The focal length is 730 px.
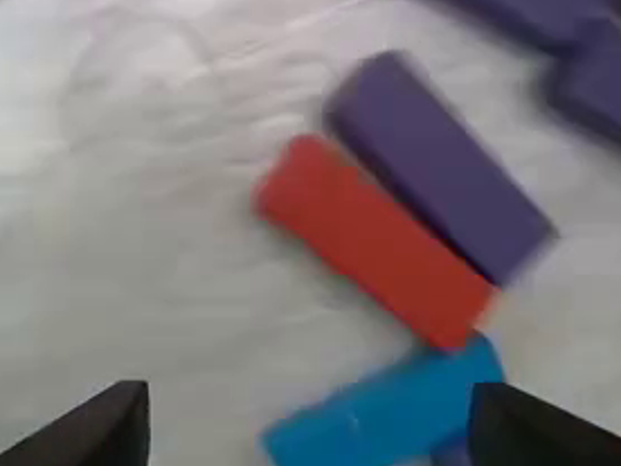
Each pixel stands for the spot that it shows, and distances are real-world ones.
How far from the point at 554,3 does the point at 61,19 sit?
5.35 inches

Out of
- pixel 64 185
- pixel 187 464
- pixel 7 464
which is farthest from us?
pixel 187 464

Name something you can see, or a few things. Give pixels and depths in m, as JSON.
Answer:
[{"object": "red block", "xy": [370, 237], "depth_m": 0.212}, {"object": "purple block", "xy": [439, 165], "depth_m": 0.215}]

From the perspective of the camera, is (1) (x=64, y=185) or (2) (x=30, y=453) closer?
(2) (x=30, y=453)

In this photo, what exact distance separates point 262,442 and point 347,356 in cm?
3.8

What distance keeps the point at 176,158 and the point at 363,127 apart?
0.053 meters

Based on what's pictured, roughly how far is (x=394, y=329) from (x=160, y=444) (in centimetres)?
8.2

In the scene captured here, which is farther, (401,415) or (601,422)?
(601,422)

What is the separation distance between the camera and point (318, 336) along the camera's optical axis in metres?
0.229

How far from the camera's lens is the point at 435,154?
0.214 meters

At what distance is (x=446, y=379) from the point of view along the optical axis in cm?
22.6

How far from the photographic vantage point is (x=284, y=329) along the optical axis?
22.5 centimetres

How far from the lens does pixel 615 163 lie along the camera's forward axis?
24.8cm

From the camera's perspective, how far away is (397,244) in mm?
214

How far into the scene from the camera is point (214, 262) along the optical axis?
21.6 centimetres

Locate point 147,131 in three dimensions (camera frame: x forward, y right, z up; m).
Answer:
(0.206, -0.047, 0.029)

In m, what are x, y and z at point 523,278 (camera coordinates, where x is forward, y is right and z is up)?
(0.246, 0.068, -0.015)

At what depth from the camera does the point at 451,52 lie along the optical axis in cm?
22.8
